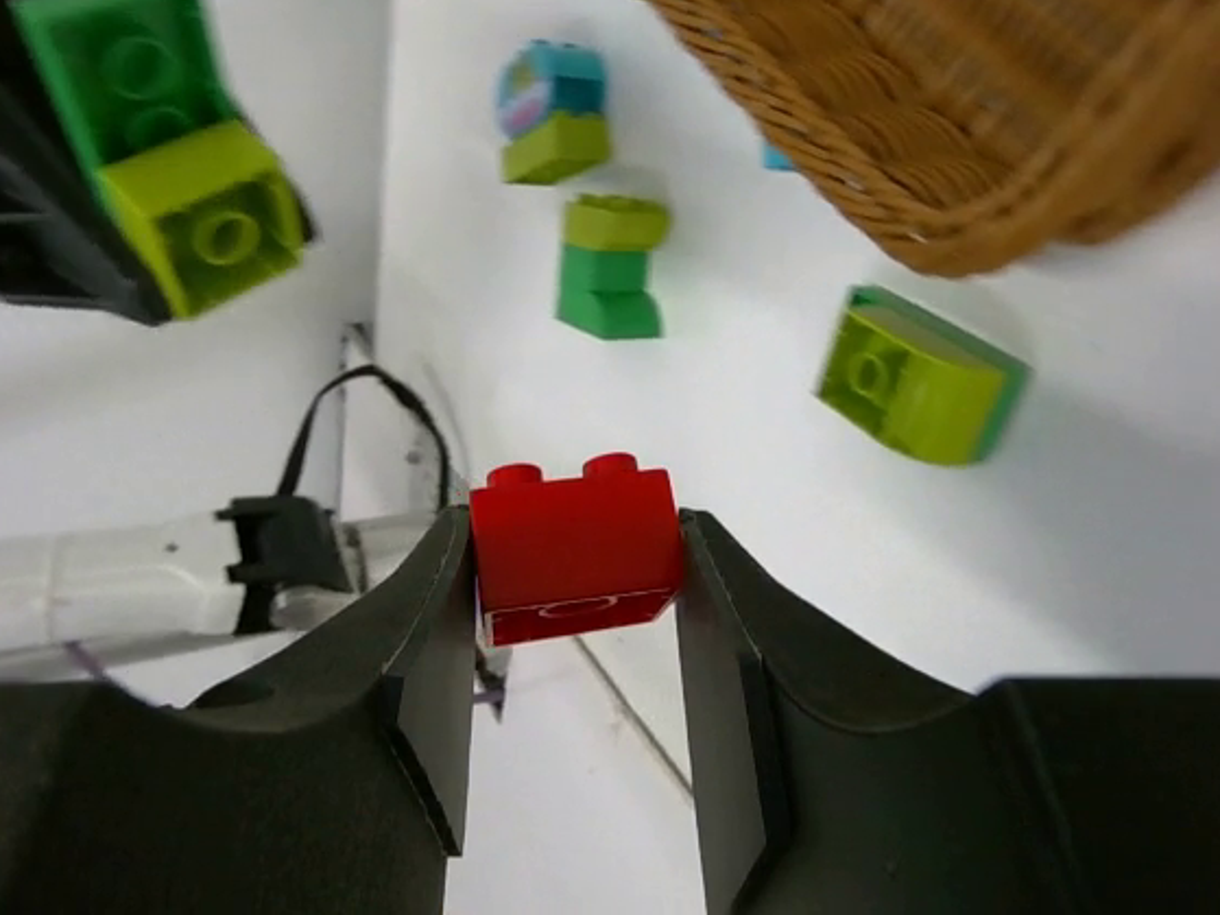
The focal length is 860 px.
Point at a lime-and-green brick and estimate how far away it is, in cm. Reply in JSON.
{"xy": [924, 385], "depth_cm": 24.0}
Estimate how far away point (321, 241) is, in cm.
83.5
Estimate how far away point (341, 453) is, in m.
0.957
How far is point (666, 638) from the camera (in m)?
0.419
